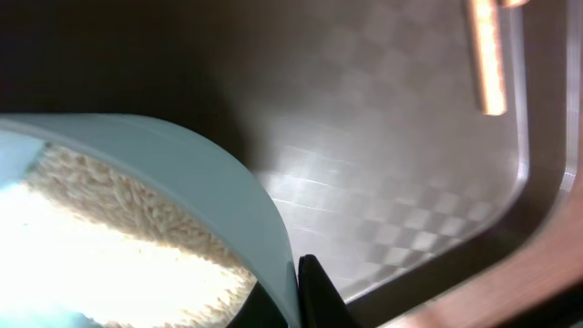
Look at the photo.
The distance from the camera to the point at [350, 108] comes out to 12.2 cm.
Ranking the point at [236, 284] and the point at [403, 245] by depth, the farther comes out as the point at [403, 245].
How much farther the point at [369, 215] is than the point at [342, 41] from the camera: 3.6 cm.
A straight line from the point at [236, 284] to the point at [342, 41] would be 10.1 cm long.
